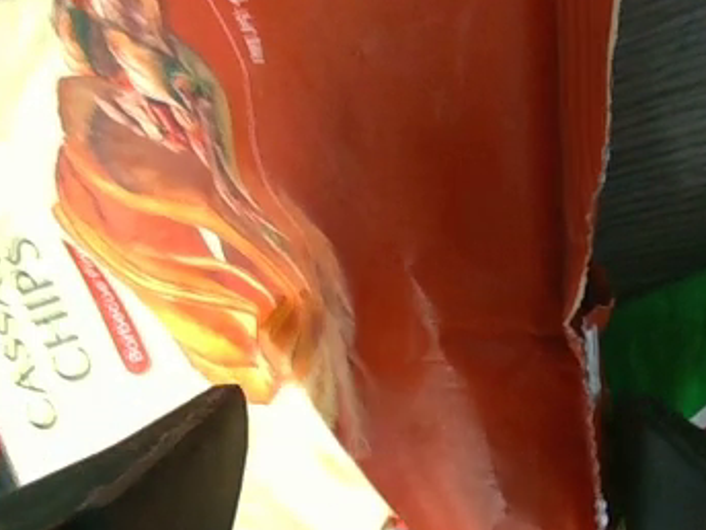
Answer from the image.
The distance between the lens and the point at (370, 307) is 0.122 meters.
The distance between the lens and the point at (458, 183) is 0.109 meters.
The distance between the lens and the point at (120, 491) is 0.094 meters.
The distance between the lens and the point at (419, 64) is 0.105 meters.
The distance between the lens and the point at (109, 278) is 0.222 meters.
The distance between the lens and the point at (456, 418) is 0.121 meters.
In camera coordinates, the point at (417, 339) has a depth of 0.119 meters.
